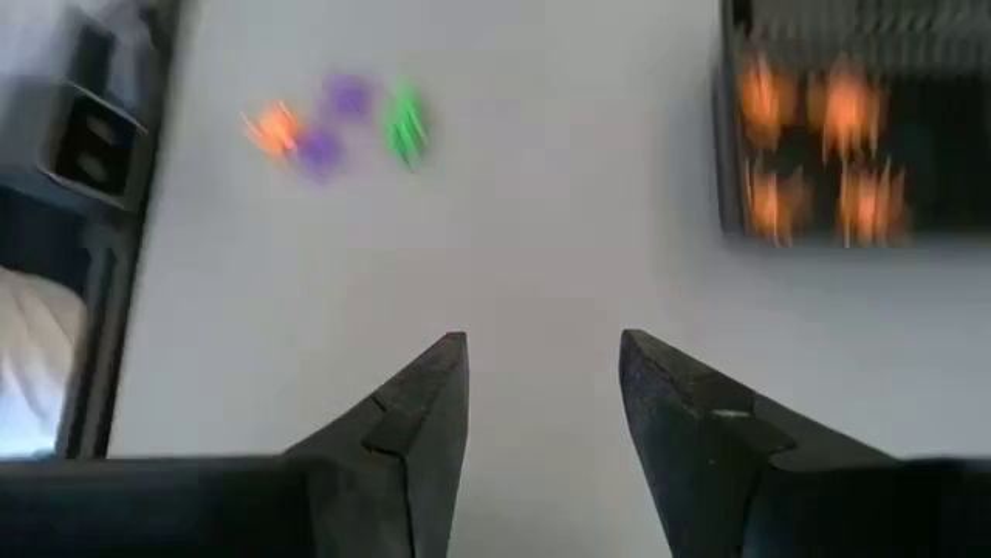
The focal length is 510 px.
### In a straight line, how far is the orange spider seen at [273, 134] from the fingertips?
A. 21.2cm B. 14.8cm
A. 21.2cm

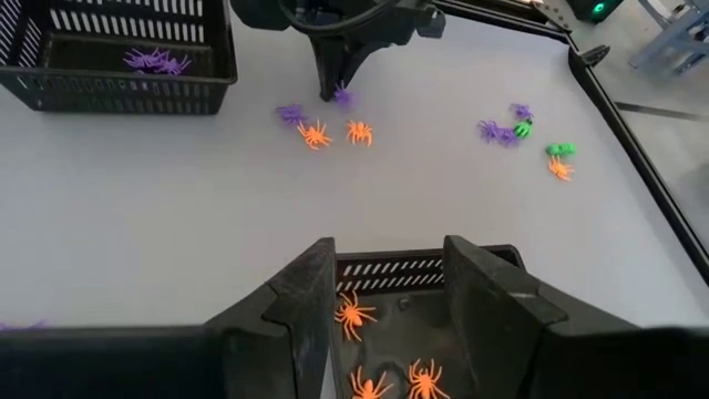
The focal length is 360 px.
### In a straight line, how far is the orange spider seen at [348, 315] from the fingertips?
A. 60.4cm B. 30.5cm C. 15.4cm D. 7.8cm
C. 15.4cm

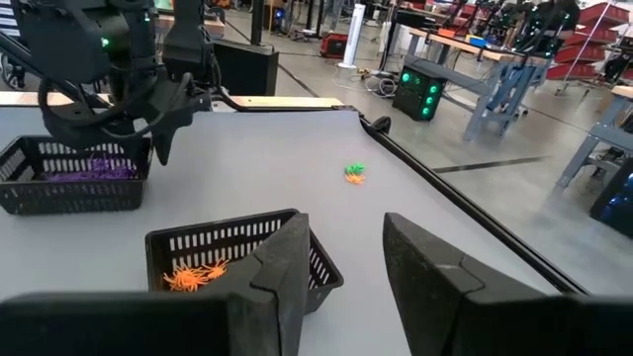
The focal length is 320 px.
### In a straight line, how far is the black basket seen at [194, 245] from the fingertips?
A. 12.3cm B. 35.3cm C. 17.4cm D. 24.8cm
D. 24.8cm

